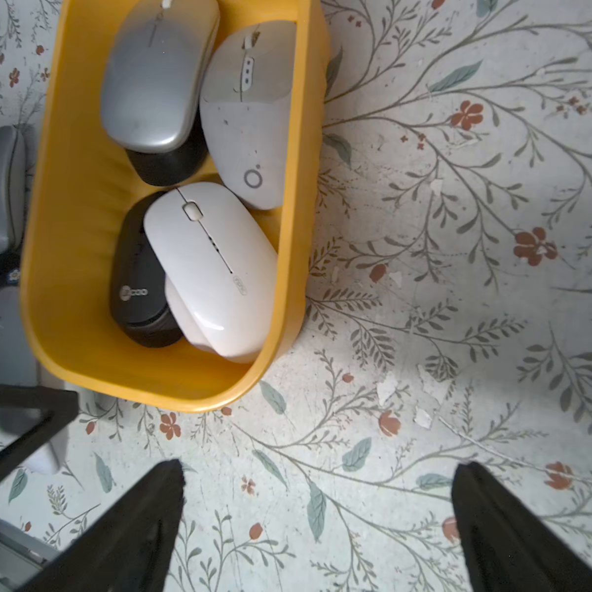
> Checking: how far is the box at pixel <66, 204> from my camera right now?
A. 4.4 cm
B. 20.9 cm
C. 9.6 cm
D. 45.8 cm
B
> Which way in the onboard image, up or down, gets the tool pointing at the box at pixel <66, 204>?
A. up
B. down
A
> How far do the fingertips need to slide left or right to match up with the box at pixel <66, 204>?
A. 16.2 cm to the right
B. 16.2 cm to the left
B
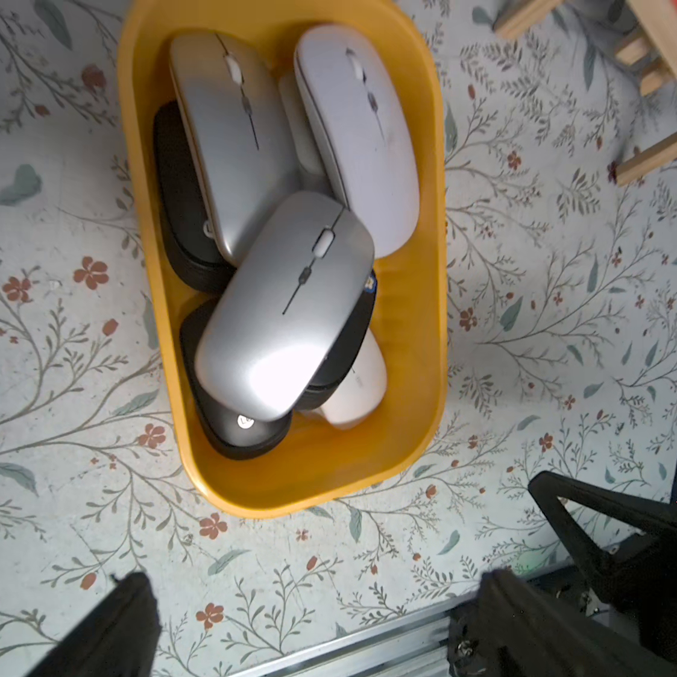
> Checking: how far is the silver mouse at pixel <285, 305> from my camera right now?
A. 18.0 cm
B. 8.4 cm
A
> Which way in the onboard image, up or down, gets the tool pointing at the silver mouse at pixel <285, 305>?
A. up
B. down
A
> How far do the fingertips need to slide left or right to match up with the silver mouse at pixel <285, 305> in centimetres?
1.2 cm to the left.
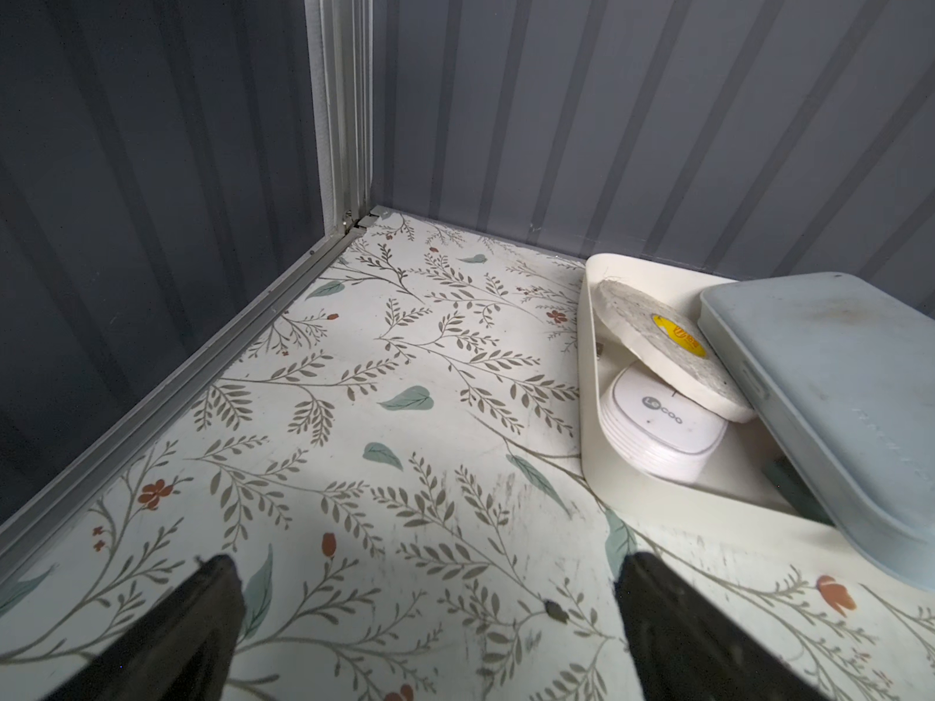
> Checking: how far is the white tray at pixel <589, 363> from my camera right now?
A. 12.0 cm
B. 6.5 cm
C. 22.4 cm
C
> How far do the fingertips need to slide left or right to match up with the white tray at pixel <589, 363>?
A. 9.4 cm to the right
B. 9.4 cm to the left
A
